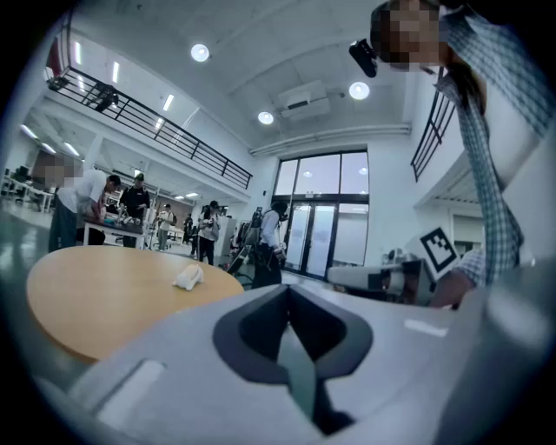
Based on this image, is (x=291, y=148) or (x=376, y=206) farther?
(x=291, y=148)

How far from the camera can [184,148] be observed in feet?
9.388

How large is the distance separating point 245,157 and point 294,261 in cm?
409.0

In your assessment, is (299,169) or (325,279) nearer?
(325,279)

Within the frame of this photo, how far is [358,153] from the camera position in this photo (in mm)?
3357

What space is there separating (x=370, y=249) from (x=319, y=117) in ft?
13.694

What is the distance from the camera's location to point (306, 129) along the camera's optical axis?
3877 mm

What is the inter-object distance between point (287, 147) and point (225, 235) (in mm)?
3634

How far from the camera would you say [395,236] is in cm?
235.5

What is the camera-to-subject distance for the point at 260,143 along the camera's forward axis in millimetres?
4781

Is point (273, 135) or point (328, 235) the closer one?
point (328, 235)

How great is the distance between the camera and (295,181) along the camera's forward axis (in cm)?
419.4

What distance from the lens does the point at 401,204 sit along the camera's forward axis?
2383 millimetres

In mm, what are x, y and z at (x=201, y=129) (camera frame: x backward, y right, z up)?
(-3144, -2482, 2812)

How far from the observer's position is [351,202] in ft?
10.580

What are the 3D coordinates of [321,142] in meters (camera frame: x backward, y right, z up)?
(-3.670, 1.244, 2.447)

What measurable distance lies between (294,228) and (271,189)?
1.586 metres

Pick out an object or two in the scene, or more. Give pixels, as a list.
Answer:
- soap (188,277)
